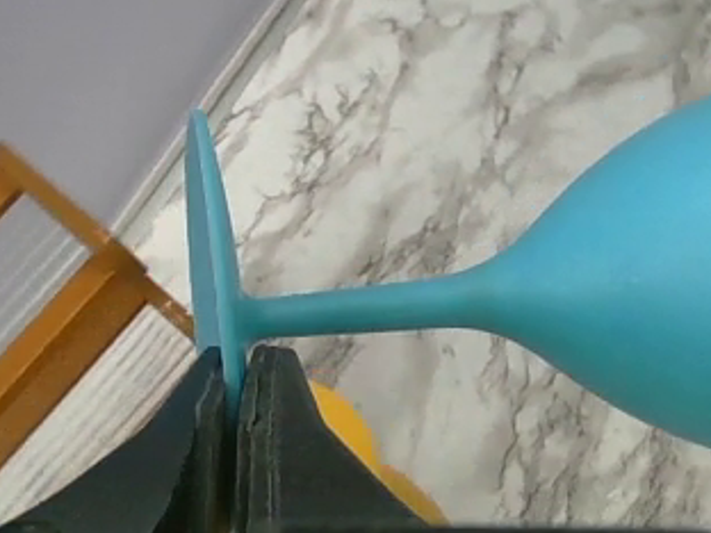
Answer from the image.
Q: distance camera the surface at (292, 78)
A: roughly 786mm
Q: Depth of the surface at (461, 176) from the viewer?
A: roughly 695mm
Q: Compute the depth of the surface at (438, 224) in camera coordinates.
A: roughly 682mm
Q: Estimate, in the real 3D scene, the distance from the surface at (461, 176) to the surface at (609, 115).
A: roughly 119mm
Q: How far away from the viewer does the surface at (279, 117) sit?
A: roughly 770mm
